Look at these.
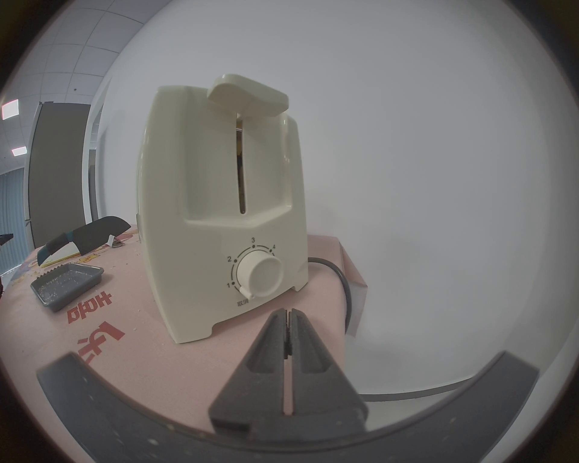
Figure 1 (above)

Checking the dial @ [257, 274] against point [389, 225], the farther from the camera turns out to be point [389, 225].
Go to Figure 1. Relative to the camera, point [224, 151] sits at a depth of 3.4 inches.
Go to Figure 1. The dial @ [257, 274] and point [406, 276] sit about 14.2 inches from each other.
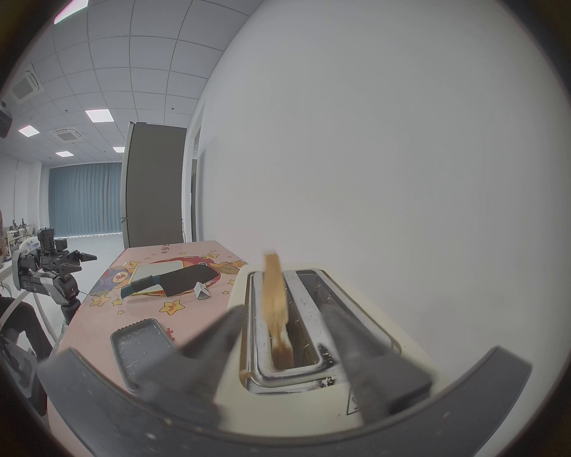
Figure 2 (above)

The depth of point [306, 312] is 3.8 inches.
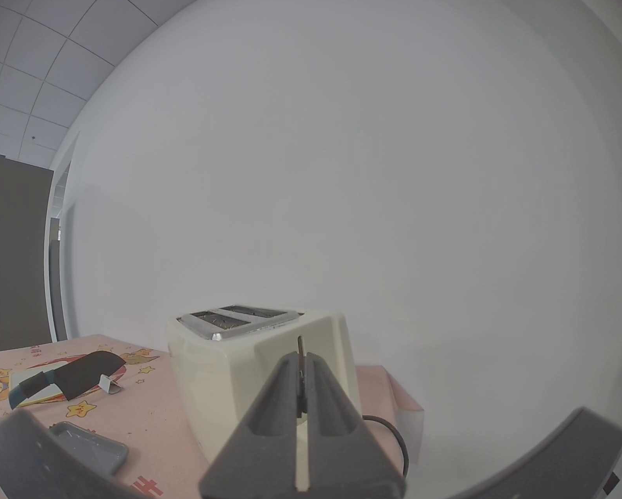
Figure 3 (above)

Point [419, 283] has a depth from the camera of 13.1 inches.
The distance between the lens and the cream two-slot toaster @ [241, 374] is 3.9 inches.
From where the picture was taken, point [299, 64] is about 17.2 inches away.
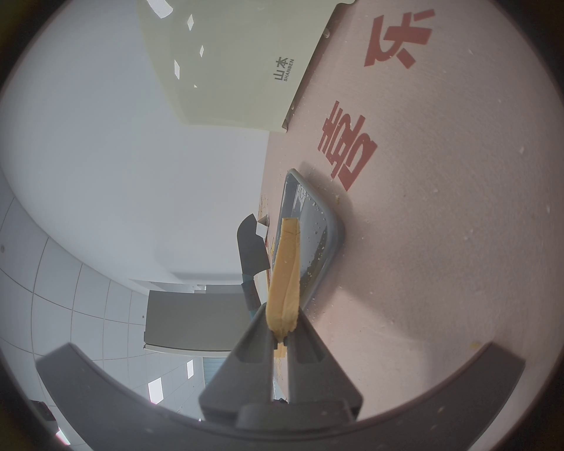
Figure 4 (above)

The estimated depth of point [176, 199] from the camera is 21.2 inches.
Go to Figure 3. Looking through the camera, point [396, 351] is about 13.3 inches away.
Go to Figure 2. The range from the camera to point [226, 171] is 31.7 inches.
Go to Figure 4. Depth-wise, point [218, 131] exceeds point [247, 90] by 9.2 inches.
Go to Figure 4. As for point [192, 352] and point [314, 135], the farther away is point [192, 352].
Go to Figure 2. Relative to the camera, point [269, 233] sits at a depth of 19.8 inches.
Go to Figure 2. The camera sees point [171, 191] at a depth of 42.5 inches.
